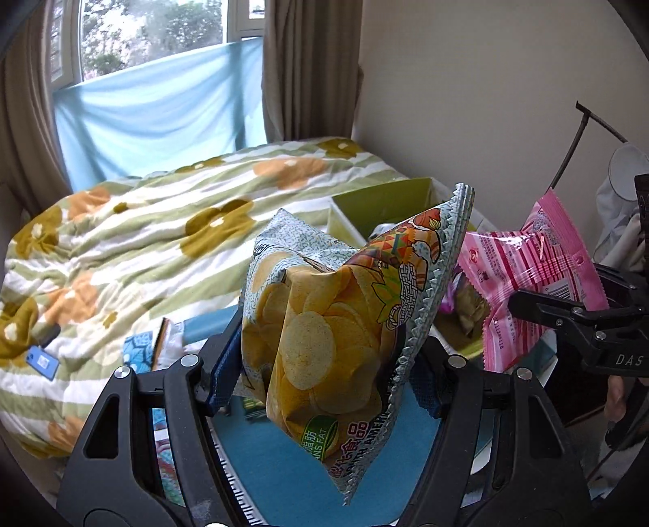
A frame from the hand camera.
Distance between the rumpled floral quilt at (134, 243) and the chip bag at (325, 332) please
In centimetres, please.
92.3
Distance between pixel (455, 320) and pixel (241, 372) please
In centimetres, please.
40.4
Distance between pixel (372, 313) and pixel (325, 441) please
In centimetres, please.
4.9
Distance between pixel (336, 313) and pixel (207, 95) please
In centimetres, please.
141.8
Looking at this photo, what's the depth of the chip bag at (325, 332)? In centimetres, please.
7.2
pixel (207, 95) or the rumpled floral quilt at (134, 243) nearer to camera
rumpled floral quilt at (134, 243)
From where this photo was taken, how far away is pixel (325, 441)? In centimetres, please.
6.7
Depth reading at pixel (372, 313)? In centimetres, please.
7.3
